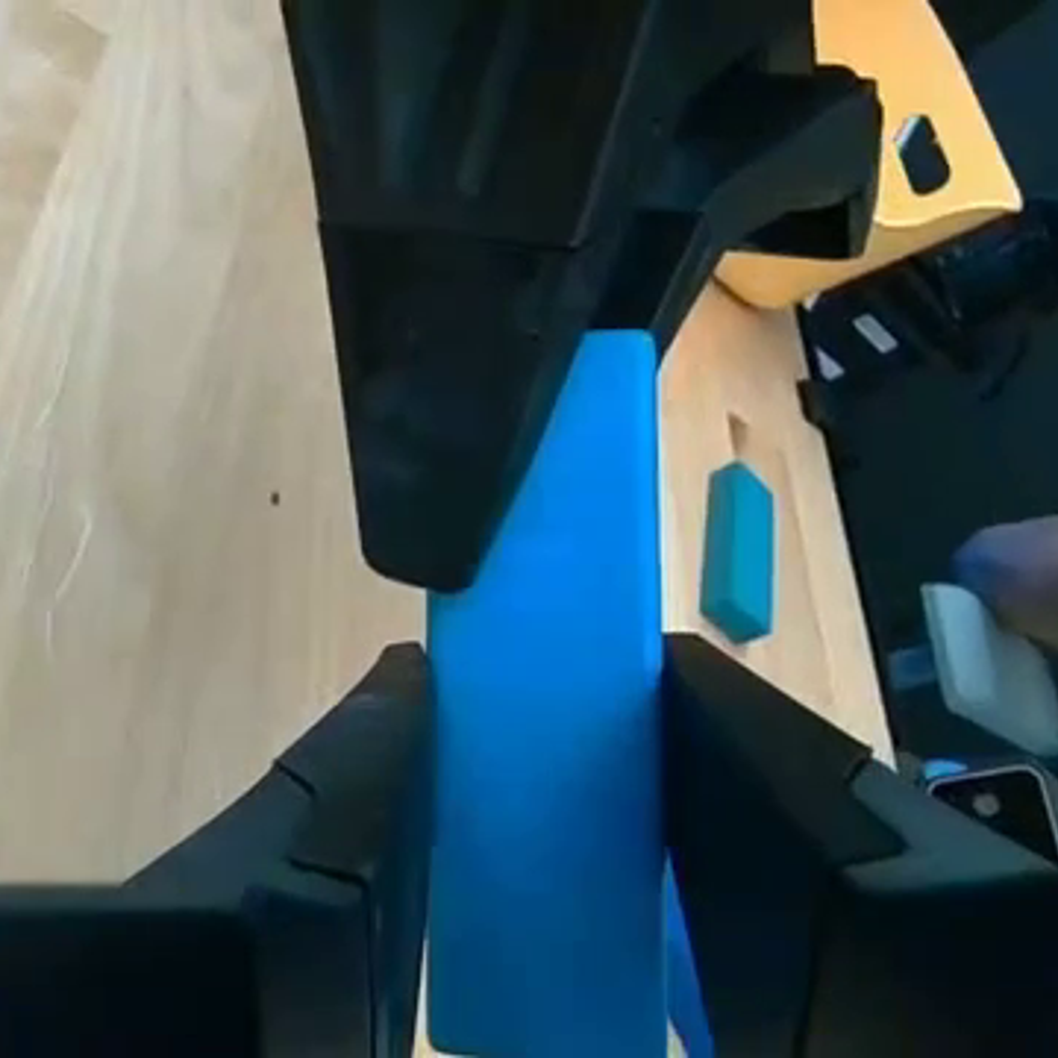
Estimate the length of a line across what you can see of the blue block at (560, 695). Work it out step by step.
Actual size ≈ 2.1 cm
Endpoints: (436, 695), (653, 695)
Size in the image = 653 - 436 = 217 px
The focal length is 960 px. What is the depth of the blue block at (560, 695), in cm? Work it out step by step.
Distance from the camera = focal length * actual size / size in the image = 960 * 2.1 / 217 = 9.3 cm
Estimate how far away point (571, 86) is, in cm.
8.6
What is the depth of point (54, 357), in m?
0.201
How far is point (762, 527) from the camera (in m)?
0.365
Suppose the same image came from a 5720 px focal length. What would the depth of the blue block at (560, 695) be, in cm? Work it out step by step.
Distance from the camera = focal length * actual size / size in the image = 5720 * 2.1 / 217 = 55.4 cm
